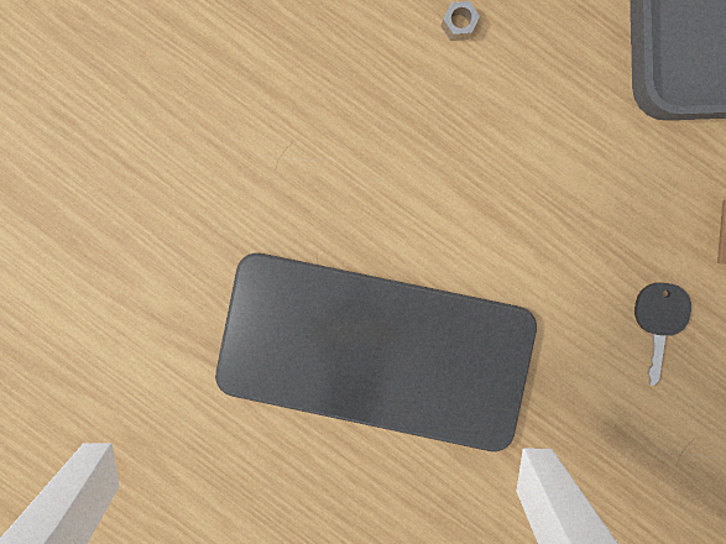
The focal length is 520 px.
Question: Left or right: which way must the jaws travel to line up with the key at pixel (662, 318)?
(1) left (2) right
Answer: 2

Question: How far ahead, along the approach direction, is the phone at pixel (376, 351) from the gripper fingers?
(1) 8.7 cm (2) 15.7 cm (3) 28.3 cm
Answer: 2

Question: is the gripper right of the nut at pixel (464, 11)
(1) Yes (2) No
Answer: 2

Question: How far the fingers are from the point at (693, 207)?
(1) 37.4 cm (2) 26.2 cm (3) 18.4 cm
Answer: 2

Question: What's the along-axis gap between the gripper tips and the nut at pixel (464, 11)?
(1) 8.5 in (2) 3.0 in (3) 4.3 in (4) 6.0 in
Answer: 1

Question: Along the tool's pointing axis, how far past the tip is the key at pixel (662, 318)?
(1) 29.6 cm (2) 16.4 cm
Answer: 2

